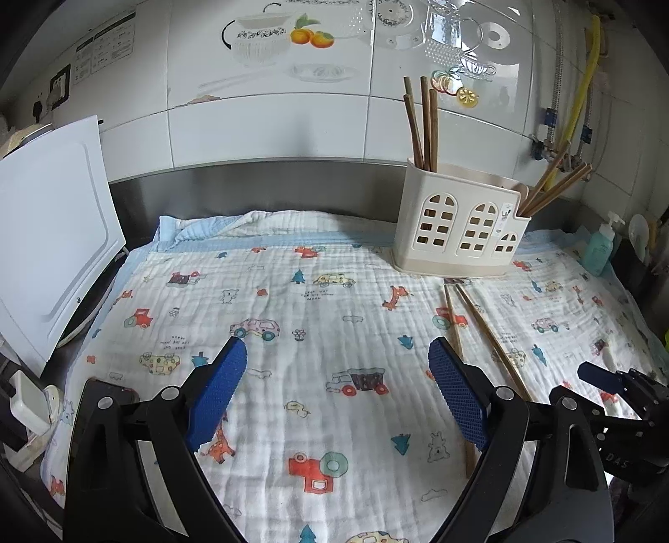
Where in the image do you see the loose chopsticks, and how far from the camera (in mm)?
[489,334], 254 mm

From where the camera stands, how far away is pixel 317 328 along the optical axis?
25.9cm

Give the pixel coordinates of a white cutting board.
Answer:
(54,233)

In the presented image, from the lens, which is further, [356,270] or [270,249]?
[270,249]

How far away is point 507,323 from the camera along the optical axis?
0.887ft

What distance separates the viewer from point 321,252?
14.47 inches

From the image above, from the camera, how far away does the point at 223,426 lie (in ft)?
0.541

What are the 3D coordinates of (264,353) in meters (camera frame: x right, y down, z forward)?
(-0.069, 0.079, 0.229)

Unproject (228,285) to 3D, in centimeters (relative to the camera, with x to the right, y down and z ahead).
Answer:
(-13.6, 1.9, 30.1)

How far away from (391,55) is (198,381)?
44.8cm

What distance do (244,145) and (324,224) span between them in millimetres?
186

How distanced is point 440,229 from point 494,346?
0.157 meters

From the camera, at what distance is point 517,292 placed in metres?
0.322

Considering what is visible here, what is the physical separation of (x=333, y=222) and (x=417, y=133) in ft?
0.679

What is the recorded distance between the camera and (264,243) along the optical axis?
1.230 ft

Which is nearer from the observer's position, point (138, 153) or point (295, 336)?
point (295, 336)

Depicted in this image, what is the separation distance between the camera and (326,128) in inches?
14.17

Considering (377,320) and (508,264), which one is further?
(508,264)

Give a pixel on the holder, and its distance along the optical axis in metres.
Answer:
(460, 225), 0.293 metres

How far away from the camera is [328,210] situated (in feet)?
1.374
